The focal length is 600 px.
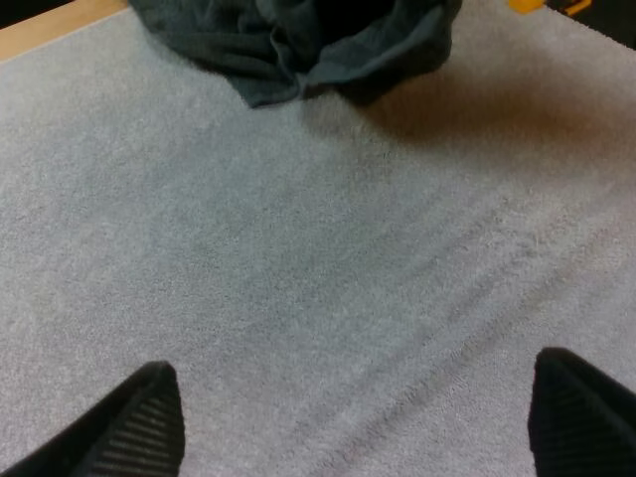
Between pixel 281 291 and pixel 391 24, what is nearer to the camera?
pixel 281 291

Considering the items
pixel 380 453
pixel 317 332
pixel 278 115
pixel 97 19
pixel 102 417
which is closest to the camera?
pixel 102 417

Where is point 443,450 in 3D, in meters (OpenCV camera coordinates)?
(0.069, 0.123, 0.372)

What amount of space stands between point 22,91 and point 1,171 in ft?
0.33

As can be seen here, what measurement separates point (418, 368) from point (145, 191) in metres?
0.26

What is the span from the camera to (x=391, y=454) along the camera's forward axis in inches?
14.51

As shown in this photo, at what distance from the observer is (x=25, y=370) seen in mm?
393

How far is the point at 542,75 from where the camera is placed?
23.61 inches

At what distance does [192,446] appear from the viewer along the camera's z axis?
1.202 ft

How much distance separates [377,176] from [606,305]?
202mm

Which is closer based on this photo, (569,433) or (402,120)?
(569,433)

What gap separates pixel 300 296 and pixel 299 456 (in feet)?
0.37

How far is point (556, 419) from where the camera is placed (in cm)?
9.3

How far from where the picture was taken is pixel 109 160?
50.9 cm

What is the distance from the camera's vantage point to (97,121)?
0.54 m

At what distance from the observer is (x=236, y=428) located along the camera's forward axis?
37.4 cm

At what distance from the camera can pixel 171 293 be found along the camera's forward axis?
0.43 meters

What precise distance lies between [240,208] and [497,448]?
25.7 centimetres

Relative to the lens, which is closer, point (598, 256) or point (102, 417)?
point (102, 417)

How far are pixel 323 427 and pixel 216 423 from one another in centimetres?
6.6

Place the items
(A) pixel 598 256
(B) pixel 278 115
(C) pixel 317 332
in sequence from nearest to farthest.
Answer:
(C) pixel 317 332 < (A) pixel 598 256 < (B) pixel 278 115

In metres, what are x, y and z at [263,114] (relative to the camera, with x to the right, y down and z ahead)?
(-0.061, -0.123, 0.550)

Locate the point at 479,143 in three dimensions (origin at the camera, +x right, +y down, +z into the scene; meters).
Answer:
(0.131, -0.094, 0.537)
